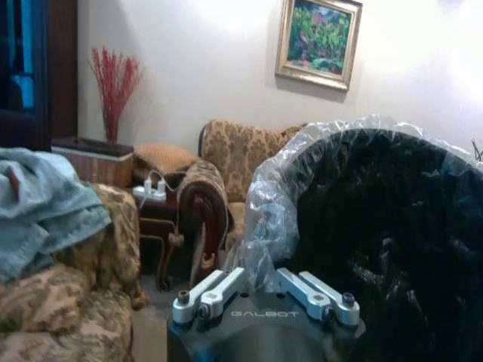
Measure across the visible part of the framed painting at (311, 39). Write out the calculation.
Physical size ≈ 80.6 cm
Edges: (280, 35), (356, 47)
Size in the image = √((356 - 280)² + (47 - 35)²) = 77 px
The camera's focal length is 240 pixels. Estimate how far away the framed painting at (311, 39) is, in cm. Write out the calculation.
Distance = focal length · physical size / size in the image = 240 · 80.6 / 77 = 251.2 cm
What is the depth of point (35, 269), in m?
0.778
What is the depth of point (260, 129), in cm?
227.1
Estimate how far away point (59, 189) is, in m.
0.868
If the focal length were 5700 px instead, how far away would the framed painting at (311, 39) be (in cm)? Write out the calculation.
Distance = focal length · physical size / size in the image = 5700 · 80.6 / 77 = 5966.5 cm
